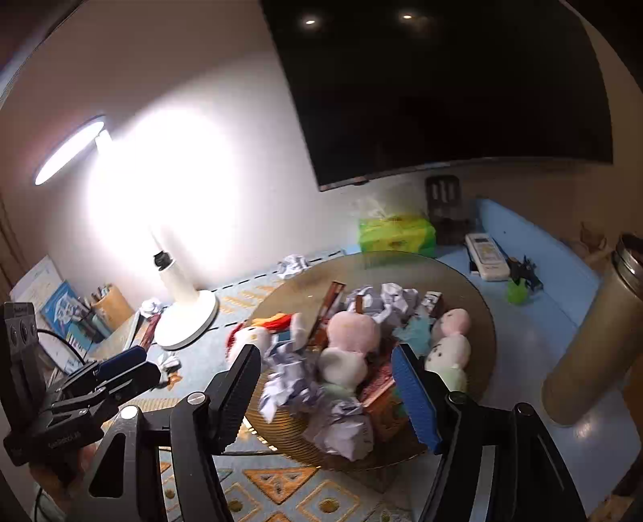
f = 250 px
1. If I'm looking through this camera, how far away is the dish near x=480, y=313?
Maybe 20.4 cm.
2. What is the true 3D distance from the remote near x=486, y=257 to point x=371, y=438?
My estimate is 33.7 cm.
3. Tell me the distance between the camera and point x=229, y=459.
Close to 21.5 cm.
4. how far is it the small white-and-green plush near x=448, y=355 to the pink plush near x=353, y=329
Roughly 9.0 cm.
